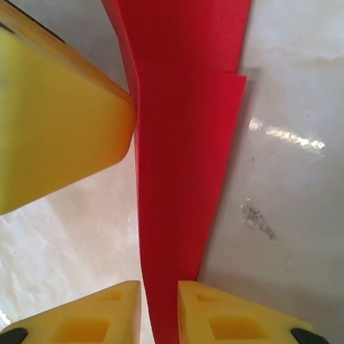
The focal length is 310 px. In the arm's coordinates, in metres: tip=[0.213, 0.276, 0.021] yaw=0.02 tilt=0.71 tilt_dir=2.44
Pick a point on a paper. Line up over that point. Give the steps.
Paper: pixel (182, 142)
Going straight down, the gripper lands at: (163, 293)
Offset right in the image: about 0.007 m
Offset up in the image: about 0.046 m
Image right, in the arm's axes = (cos(yaw), sin(yaw)) = (cos(0.02), sin(0.02)) = (1.000, 0.020)
Image up, in the arm's axes = (-sin(yaw), cos(yaw)) = (-0.020, 1.000)
Move = offset right * image right + offset up * image up = 0.007 * (1.000, 0.020) + 0.046 * (-0.020, 1.000) = (0.006, 0.046) m
Goal = tip + move = (0.213, 0.276) + (0.006, 0.046) = (0.219, 0.322) m
Distance to move = sqrt(0.006^2 + 0.046^2) = 0.046 m
Lined up before moving (within 0.02 m)? 0.046 >= 0.02, so no
